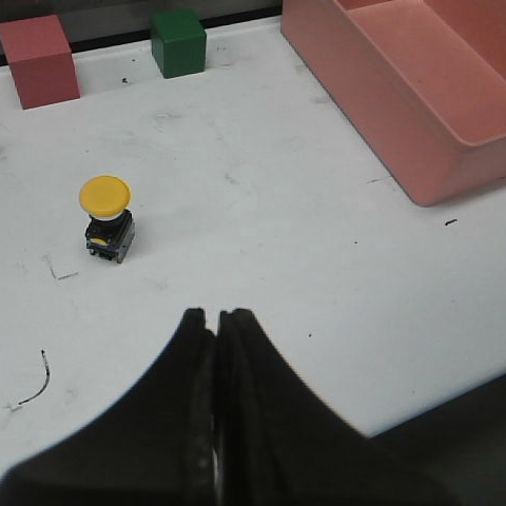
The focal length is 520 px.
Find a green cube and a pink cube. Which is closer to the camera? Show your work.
Green cube: pixel (178, 40), depth ≈ 54.3 cm
Pink cube: pixel (39, 59), depth ≈ 49.3 cm
Depths: 49.3 < 54.3
Closer: pink cube
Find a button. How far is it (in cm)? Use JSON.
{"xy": [109, 220], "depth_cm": 40.3}
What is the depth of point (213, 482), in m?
0.07
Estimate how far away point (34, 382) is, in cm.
38.6
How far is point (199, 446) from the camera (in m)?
0.07
